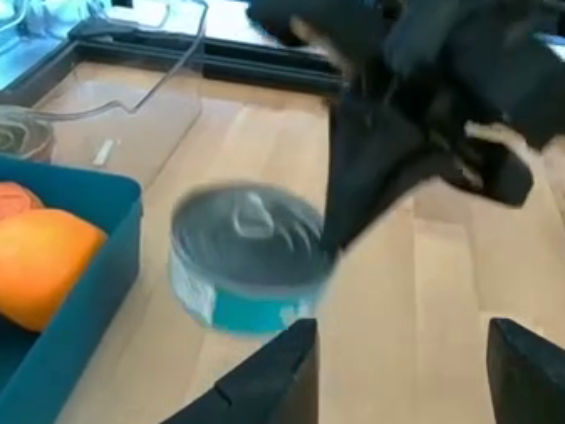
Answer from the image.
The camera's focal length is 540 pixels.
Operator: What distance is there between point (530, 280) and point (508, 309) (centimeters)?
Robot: about 4.4 centimeters
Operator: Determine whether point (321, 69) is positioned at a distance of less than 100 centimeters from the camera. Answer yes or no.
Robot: yes
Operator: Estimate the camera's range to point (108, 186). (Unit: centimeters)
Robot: about 38.9 centimeters
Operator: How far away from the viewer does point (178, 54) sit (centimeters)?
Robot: about 66.1 centimeters
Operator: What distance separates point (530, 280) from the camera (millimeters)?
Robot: about 422 millimeters
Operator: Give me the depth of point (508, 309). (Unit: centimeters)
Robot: about 39.5 centimeters
